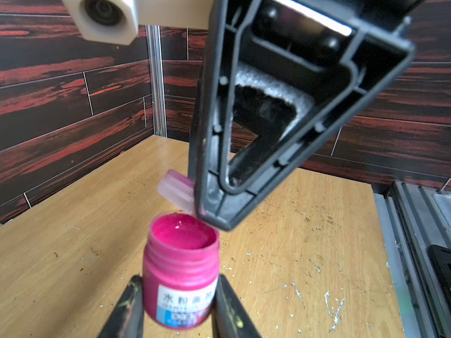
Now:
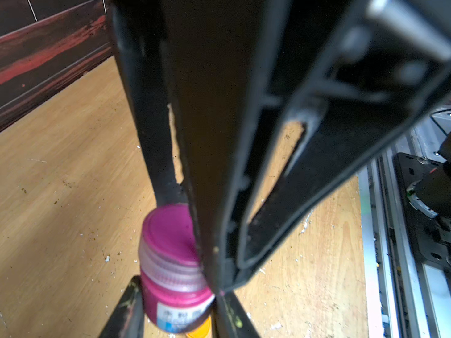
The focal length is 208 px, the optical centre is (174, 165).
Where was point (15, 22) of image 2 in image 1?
[77, 116]
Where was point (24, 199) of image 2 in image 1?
[54, 263]
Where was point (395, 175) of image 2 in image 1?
[434, 270]
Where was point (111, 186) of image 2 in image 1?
[134, 257]
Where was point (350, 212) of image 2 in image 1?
[387, 309]
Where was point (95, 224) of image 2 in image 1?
[115, 296]
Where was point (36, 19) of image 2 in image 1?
[93, 114]
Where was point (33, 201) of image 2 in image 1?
[62, 266]
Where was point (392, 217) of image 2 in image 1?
[441, 322]
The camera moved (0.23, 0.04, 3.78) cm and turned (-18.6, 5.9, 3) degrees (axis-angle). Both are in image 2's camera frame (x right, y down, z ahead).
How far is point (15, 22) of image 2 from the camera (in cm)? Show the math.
Same point in image 1: (77, 116)
Lens distortion: small, but non-square pixels can throw off triangulation
Depth ~ 41.7 cm
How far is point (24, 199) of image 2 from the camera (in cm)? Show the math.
Same point in image 1: (54, 263)
Lens distortion: small, but non-square pixels can throw off triangulation
Depth ~ 34.4 cm
